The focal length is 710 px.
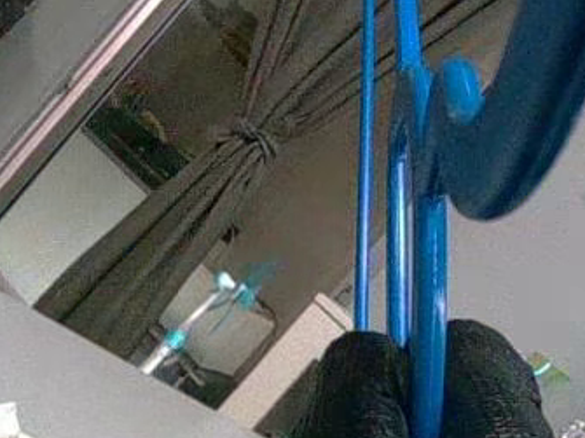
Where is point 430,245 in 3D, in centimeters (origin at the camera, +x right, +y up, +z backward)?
(1.5, -0.3, -7.8)

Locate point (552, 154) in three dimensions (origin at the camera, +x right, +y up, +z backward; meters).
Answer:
(0.022, 0.005, -0.059)

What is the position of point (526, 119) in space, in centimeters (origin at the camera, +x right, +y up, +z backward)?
(2.0, 0.8, -5.9)

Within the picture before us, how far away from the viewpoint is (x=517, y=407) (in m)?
0.071

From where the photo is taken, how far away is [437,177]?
7.4 cm

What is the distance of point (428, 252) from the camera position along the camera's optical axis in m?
0.078

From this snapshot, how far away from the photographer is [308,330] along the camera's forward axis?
106.9 centimetres

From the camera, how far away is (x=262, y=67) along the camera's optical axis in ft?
5.141

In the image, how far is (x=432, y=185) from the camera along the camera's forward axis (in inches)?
3.00

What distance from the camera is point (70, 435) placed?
0.540 m

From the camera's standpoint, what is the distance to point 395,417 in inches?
2.73

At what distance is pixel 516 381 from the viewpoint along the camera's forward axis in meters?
0.076
